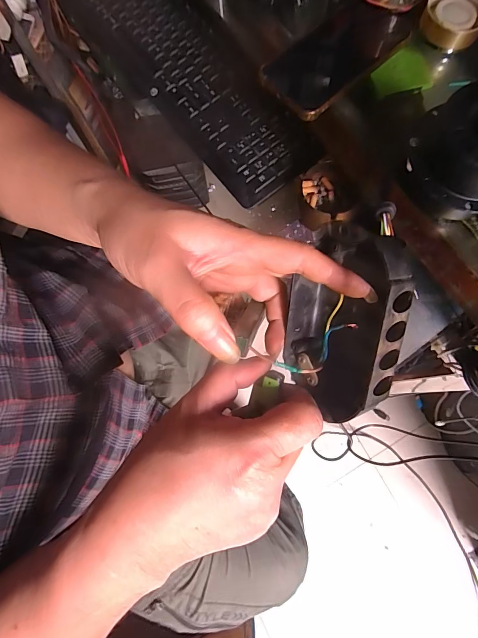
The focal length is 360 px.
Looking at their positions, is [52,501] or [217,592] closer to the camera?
[52,501]

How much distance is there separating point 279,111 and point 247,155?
8.1 cm

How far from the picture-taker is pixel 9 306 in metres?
0.293

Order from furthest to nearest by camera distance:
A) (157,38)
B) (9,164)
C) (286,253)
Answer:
(157,38) > (9,164) > (286,253)

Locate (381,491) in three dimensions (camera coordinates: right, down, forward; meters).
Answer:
(0.430, 0.515, 1.075)

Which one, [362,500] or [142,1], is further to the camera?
[362,500]

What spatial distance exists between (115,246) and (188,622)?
0.515m

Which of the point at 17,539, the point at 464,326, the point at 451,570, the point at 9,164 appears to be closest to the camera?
the point at 9,164

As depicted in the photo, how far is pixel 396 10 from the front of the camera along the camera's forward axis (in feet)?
1.292

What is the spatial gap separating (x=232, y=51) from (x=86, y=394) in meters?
0.495

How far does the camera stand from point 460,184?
29.5 cm

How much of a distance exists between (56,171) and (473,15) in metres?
0.453

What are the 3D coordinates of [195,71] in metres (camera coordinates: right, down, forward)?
(-0.061, -0.353, 0.508)

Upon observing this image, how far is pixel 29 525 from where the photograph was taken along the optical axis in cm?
31.6

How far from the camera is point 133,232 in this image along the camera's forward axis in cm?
20.4

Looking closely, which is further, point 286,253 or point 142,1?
point 142,1

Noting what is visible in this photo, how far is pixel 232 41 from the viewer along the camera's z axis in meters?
0.505

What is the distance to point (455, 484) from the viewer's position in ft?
3.628

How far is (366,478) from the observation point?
1.090 meters

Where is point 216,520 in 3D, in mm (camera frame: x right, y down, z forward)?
(-12, 109, 199)

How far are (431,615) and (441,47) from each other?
1.389 m

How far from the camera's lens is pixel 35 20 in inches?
33.52

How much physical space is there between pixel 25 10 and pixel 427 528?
1702 mm
